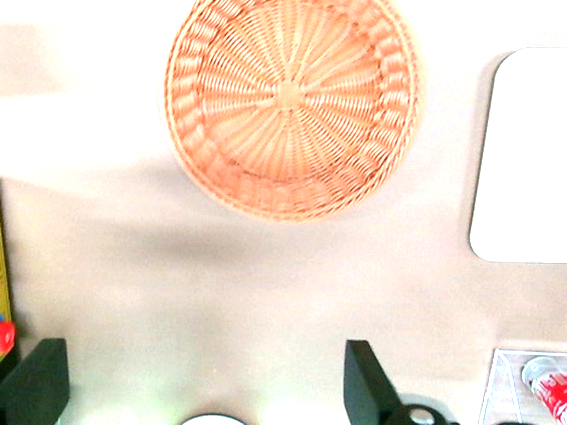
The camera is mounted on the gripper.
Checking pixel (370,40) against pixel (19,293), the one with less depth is pixel (370,40).
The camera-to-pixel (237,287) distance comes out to 658mm.
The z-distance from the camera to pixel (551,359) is 701mm.
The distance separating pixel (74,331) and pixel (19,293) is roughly 97mm.
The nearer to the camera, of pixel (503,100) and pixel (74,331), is pixel (503,100).
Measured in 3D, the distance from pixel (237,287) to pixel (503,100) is 414mm.
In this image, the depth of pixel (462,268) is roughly 657mm.
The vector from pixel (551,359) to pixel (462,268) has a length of 195mm.
